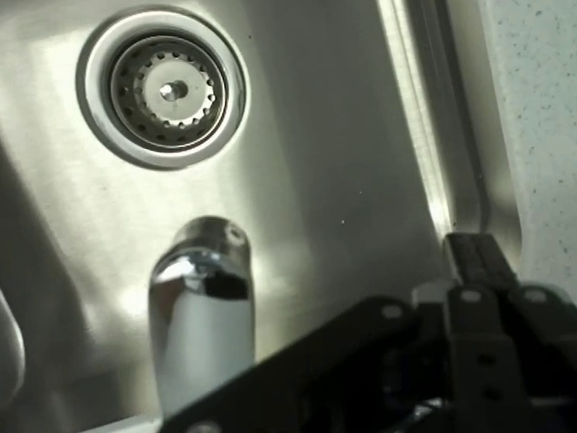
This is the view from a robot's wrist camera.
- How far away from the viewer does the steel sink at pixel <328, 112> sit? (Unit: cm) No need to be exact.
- Looks like 43 centimeters.
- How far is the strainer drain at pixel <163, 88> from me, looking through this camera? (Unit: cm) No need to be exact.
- Maybe 45 centimeters.
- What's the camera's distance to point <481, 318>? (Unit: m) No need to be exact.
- Roughly 0.12 meters.
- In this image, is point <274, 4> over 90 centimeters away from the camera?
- No.
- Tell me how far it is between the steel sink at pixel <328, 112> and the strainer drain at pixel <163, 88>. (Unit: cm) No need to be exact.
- My estimate is 13 centimeters.
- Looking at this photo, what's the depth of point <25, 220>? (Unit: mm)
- Looks like 448 millimeters.
